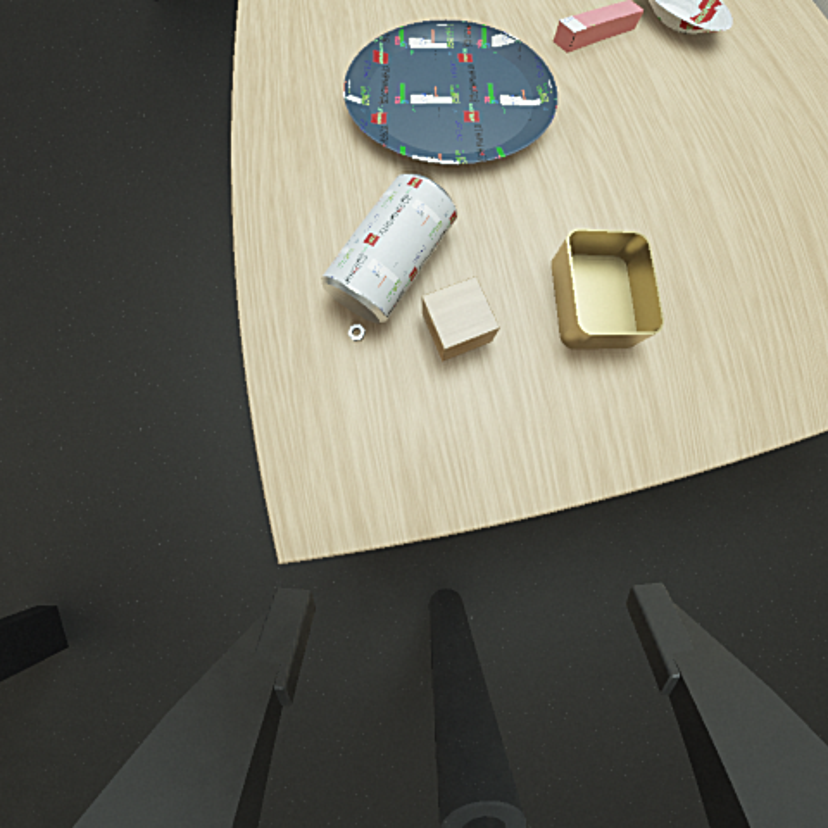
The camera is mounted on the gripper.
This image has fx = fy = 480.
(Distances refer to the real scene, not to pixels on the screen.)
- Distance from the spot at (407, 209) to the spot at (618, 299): 21.5 centimeters
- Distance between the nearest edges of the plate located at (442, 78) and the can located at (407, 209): 3.8 centimeters
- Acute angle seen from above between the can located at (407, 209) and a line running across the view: 58 degrees
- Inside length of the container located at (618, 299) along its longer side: 9.2 centimeters
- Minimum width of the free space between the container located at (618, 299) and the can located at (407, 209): 9.5 centimeters
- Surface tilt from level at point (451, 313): 0 degrees
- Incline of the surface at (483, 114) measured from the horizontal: 0 degrees
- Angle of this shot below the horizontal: 85 degrees
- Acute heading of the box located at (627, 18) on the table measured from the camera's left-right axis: 37 degrees
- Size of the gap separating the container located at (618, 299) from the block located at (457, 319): 6.4 centimeters
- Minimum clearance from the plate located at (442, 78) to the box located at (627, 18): 5.6 centimeters
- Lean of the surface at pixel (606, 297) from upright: 90 degrees
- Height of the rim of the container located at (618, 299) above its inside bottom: 5.3 centimeters
